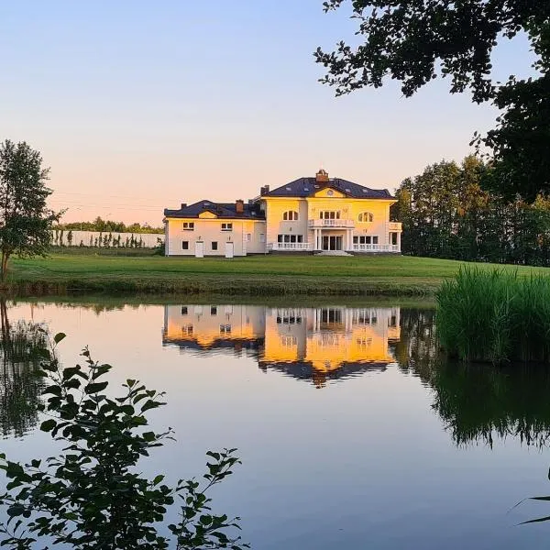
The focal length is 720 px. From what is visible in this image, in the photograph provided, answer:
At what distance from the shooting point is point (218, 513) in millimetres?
6465

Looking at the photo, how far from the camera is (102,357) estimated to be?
50.8 ft

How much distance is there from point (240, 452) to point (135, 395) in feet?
12.5

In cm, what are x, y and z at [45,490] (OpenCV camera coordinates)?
(-129, 121, 407)

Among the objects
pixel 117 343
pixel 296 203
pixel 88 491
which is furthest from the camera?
pixel 296 203

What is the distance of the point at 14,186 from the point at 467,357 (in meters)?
27.1

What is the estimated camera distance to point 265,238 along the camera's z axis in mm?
69625

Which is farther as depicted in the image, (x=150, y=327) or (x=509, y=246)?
(x=509, y=246)

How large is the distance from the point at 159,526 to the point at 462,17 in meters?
5.57

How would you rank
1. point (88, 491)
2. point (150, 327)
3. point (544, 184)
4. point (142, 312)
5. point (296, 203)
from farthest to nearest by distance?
point (296, 203), point (142, 312), point (150, 327), point (544, 184), point (88, 491)

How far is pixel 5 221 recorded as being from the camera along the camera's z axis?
36.2m

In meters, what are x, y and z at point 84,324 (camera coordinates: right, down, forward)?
(-5.82, 1.50, 22.12)

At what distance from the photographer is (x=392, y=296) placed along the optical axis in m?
38.3

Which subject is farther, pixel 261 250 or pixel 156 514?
pixel 261 250

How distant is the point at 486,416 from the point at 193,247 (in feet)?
193

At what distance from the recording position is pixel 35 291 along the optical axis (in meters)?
36.2

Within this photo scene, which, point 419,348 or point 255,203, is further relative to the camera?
point 255,203

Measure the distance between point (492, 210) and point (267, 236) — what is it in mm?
25405

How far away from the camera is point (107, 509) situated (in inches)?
169

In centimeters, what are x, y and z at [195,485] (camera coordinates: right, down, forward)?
(-49, 131, 450)

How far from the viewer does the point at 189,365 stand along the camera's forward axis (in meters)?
14.9

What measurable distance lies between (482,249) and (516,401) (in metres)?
66.8

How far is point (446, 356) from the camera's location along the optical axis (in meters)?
16.5
